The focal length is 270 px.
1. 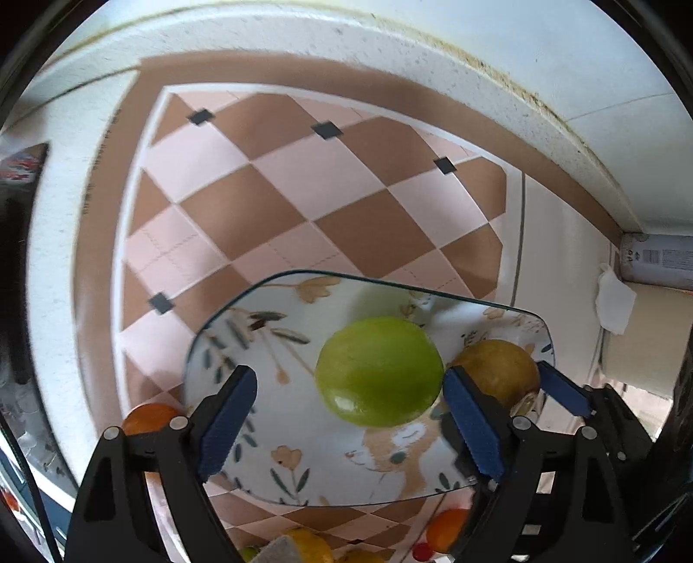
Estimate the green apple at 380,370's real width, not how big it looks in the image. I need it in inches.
2.4 inches

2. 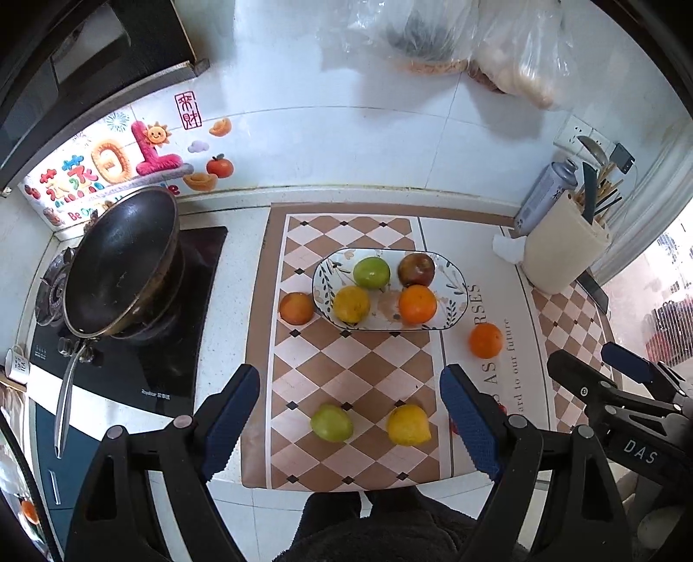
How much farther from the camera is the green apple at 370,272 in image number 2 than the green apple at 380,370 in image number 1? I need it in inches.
12.4 inches

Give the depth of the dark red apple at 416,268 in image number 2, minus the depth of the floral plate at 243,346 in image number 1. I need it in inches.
11.7 inches

